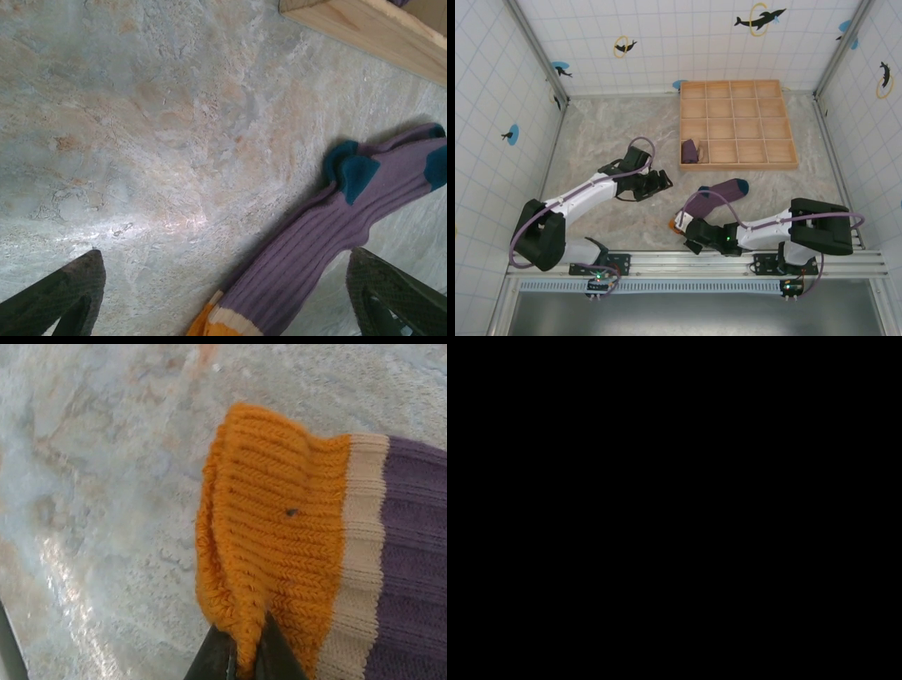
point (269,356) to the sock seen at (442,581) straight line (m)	0.092
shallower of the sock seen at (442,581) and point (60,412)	sock seen at (442,581)
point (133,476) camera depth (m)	0.121
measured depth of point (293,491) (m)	0.105
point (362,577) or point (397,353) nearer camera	point (362,577)
